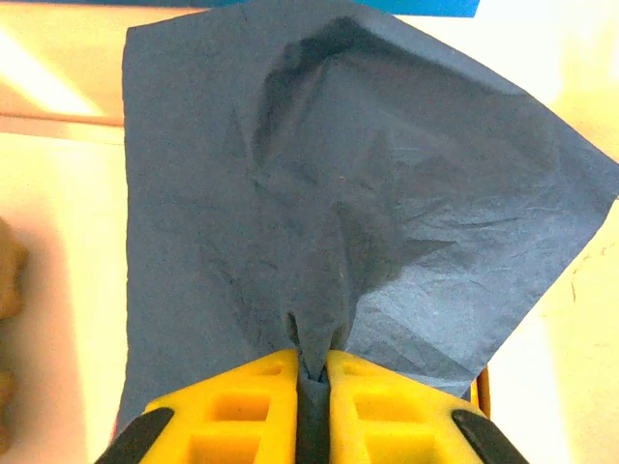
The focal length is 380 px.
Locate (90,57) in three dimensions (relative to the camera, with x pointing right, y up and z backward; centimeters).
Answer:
(-16.9, 13.6, -29.3)

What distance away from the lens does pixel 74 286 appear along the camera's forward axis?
1.081 feet

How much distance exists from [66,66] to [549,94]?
1.201 feet

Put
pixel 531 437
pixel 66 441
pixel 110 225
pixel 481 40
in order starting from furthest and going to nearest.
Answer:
pixel 110 225, pixel 66 441, pixel 531 437, pixel 481 40

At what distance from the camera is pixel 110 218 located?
34.4 cm

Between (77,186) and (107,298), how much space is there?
0.384 feet

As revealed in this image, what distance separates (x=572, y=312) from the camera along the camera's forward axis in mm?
275

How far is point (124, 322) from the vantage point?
31.4 cm

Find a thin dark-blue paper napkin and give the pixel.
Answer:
[368, 193]

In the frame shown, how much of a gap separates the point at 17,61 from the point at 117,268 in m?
0.192

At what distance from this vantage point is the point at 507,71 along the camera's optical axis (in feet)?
0.769

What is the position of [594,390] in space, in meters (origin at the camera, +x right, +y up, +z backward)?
(0.197, -0.109, -0.259)

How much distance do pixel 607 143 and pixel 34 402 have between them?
19.45 inches

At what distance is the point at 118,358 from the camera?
1.007 ft

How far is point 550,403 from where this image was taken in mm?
260

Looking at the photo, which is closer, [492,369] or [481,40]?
[481,40]

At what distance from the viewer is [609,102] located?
24.4cm

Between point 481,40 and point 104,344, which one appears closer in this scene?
point 481,40
